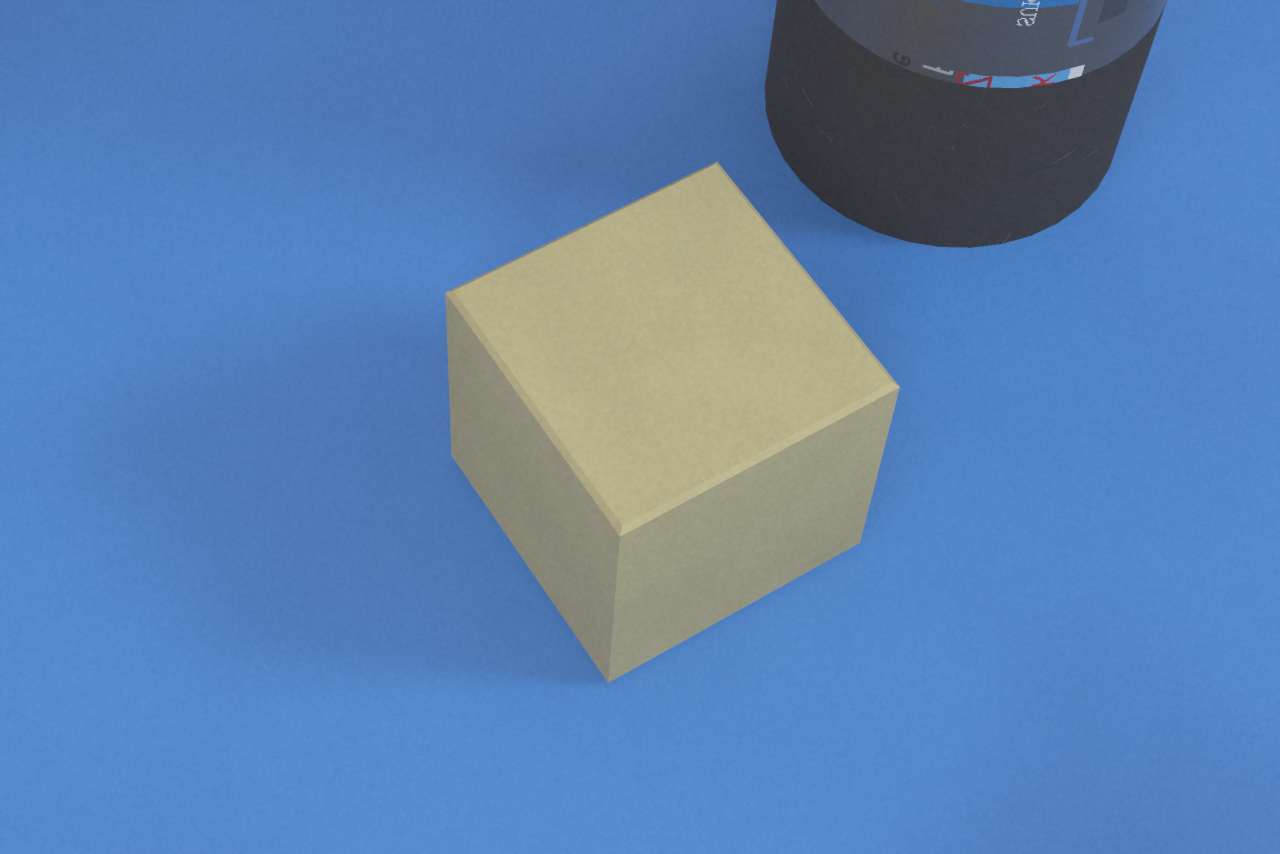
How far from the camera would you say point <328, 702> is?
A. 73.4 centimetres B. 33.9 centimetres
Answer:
B
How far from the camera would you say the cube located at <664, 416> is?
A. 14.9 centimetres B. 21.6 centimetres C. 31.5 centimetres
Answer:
C
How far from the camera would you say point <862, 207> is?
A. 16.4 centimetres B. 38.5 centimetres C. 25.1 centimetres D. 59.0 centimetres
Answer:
B
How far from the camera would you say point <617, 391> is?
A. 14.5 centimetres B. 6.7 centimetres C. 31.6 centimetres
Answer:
C
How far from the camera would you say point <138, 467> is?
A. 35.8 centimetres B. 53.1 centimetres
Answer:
A
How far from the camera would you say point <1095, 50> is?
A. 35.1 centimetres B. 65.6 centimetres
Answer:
A
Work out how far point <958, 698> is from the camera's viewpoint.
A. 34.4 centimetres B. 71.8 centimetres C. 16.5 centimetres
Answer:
A
